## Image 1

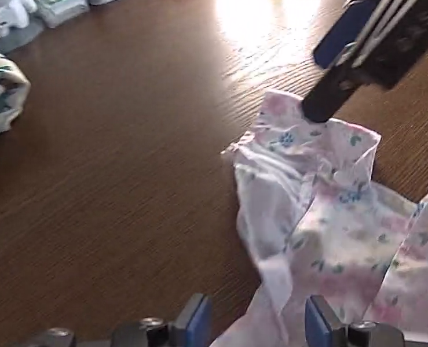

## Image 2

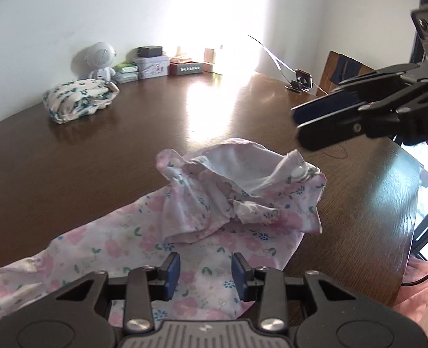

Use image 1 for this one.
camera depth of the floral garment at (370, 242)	230 millimeters.
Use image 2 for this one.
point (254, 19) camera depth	826 millimeters.
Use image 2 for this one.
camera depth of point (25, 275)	116 millimeters.
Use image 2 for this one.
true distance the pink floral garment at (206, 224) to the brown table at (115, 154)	186 millimeters.
